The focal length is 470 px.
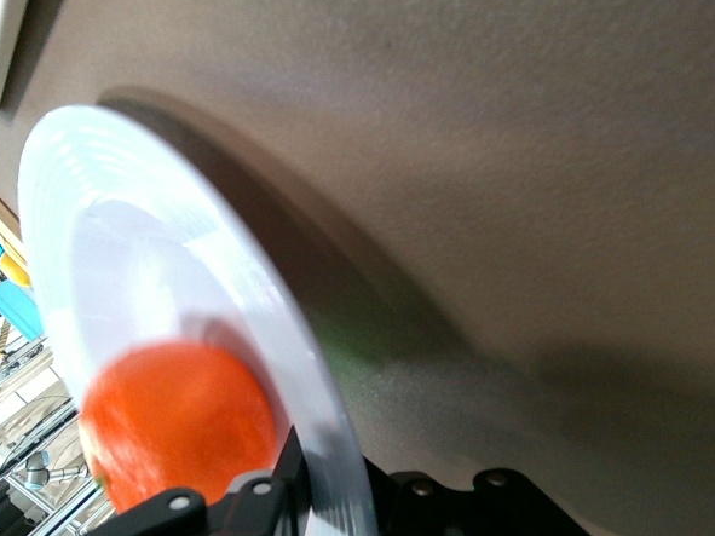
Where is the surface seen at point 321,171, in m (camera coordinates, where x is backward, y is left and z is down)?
(-0.100, 0.008, -0.021)

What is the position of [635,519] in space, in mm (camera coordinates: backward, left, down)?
(-103, -62, 56)

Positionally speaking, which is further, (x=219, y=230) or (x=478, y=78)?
(x=219, y=230)

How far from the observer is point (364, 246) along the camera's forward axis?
4.19 inches

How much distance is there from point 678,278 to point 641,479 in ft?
0.17

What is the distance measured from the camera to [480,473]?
0.11 meters

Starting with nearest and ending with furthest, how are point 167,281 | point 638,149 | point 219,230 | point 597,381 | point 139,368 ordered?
point 638,149 < point 597,381 < point 219,230 < point 139,368 < point 167,281

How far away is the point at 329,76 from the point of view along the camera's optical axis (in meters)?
0.08

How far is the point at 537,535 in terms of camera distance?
0.293 ft

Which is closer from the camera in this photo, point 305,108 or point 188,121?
point 305,108

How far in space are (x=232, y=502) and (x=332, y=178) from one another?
7.8 centimetres

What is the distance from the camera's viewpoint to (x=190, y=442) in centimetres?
15.3

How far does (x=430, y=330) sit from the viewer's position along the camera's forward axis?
4.35 inches

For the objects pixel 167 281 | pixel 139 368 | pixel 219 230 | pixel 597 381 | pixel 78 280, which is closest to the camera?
pixel 597 381

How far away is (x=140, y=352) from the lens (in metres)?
0.17

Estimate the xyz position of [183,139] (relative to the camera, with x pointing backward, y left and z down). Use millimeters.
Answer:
(-133, 50, -36)

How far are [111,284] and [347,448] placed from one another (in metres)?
0.16

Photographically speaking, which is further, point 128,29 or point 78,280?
point 78,280

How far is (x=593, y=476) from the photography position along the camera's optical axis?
10.3cm

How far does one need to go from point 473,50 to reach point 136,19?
88mm

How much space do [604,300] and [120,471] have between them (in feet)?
0.51

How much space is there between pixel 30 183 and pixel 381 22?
187mm

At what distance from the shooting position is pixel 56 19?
0.452ft
